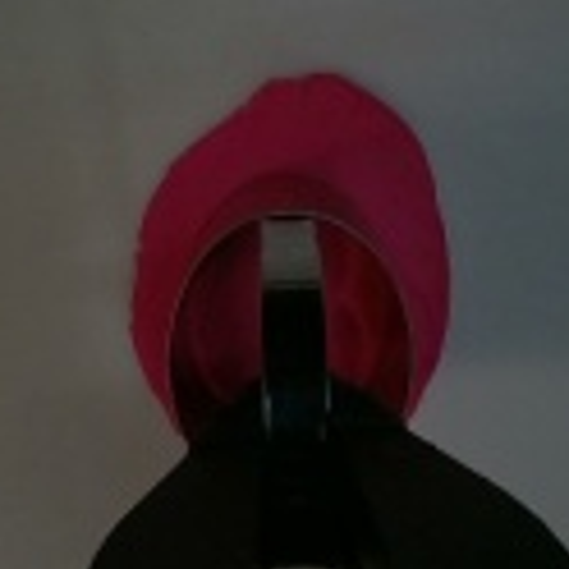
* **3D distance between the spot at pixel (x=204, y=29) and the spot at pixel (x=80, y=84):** 1.4 inches
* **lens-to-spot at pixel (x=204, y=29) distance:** 7.5 inches
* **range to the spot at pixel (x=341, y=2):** 7.5 inches
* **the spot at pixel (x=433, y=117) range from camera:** 7.8 inches
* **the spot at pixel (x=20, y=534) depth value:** 8.3 inches
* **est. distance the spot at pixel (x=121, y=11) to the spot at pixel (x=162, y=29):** 0.4 inches
